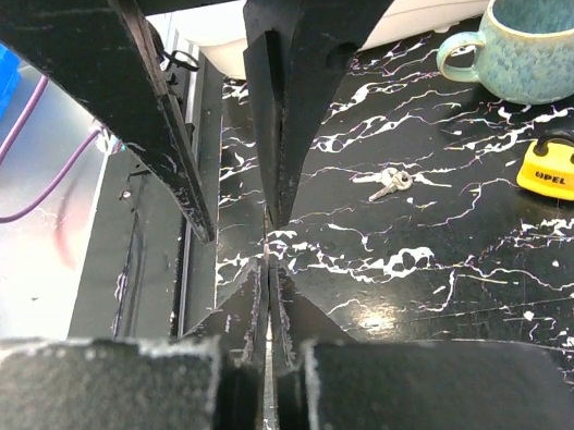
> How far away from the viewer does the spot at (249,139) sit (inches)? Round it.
20
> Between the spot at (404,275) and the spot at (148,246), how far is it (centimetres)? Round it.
27
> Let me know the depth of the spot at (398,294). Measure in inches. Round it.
14
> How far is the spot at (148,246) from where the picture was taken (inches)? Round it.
18
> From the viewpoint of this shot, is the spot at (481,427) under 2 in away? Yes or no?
Yes
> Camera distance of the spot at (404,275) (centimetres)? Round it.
37
